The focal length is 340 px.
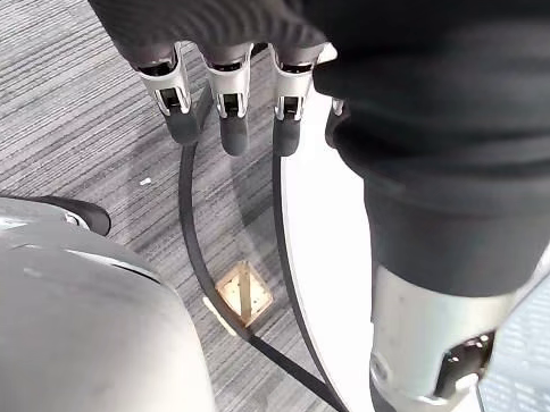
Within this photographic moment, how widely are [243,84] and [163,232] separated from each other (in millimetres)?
544

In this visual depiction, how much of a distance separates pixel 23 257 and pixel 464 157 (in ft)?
0.57

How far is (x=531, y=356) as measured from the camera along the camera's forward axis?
369 millimetres

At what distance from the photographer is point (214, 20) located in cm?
8.2

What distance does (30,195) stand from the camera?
558 mm

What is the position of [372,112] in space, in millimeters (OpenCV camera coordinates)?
(17, -16, 63)

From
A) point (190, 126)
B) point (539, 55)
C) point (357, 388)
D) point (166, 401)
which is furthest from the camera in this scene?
point (357, 388)

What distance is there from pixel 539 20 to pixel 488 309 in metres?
0.05

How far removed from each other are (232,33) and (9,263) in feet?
0.44

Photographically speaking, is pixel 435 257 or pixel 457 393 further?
pixel 457 393

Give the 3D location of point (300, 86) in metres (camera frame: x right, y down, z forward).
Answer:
(0.011, -0.052, 0.155)

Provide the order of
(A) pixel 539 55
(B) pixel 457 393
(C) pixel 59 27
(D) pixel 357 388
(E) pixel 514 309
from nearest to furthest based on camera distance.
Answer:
(A) pixel 539 55 < (B) pixel 457 393 < (D) pixel 357 388 < (E) pixel 514 309 < (C) pixel 59 27

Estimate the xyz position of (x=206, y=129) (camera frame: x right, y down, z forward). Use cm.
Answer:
(-13.7, -15.1, 70.1)

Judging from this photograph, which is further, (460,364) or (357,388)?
(357,388)

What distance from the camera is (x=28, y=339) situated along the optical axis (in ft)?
0.35

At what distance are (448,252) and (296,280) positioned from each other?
236 millimetres

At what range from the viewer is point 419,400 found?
91 millimetres

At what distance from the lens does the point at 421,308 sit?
7.5cm

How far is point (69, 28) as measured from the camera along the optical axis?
1.958ft

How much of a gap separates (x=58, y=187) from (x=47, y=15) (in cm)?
28.0

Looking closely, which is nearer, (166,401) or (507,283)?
(507,283)

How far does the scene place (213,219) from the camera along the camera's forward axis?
701 millimetres

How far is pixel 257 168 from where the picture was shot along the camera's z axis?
751 millimetres
